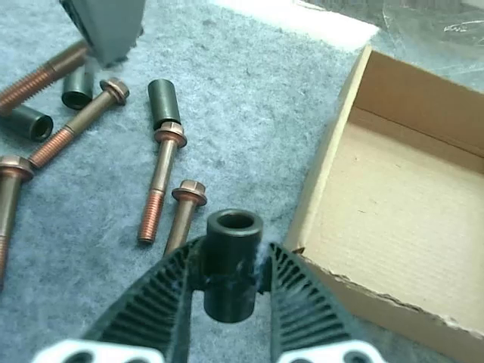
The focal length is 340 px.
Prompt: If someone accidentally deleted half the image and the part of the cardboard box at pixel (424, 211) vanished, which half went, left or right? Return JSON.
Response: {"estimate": "right"}

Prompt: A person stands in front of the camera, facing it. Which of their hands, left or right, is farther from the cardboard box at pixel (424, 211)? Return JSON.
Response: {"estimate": "right"}

